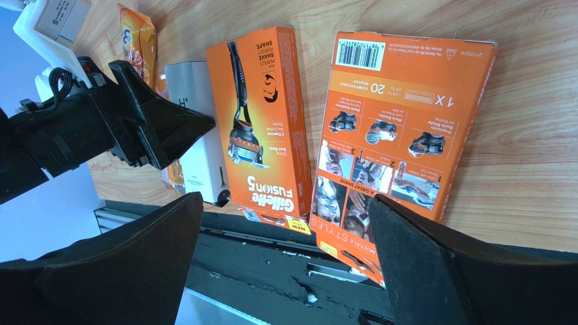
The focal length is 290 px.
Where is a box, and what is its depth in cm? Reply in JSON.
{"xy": [408, 82], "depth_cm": 18.8}
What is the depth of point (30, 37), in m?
0.208
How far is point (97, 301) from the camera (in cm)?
6.8
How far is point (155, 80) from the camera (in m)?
0.425
